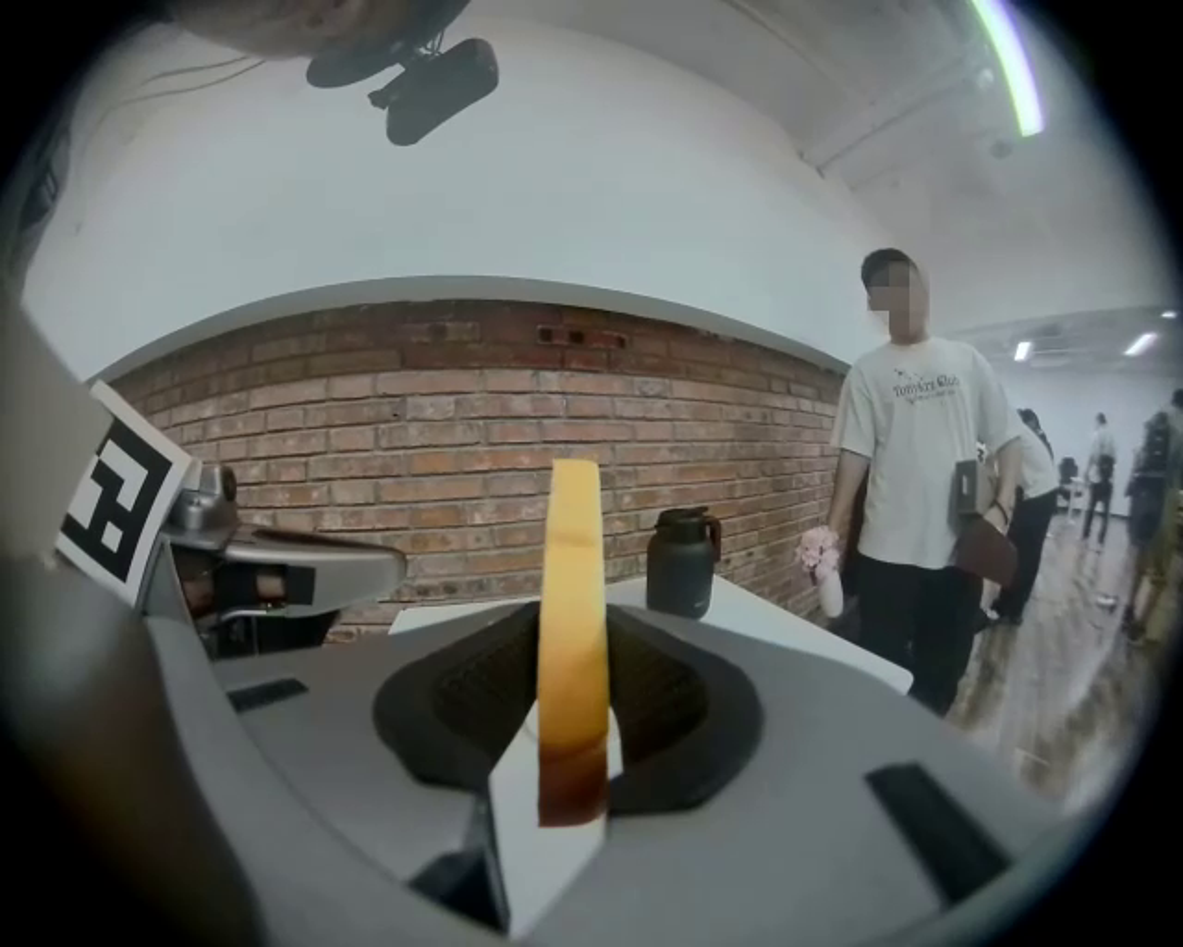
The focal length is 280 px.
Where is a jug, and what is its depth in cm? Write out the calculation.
Position in the image: (684, 550)
Edge pixels: (647, 563), (714, 563)
Size in the image = 714 − 647 = 67 px
Physical size ≈ 12.7 cm
Depth = focal length × physical size / size in the image = 280 × 12.7 / 67 = 53.1 cm
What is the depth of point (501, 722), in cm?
7.5
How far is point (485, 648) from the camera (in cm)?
7.5
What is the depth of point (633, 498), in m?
0.70
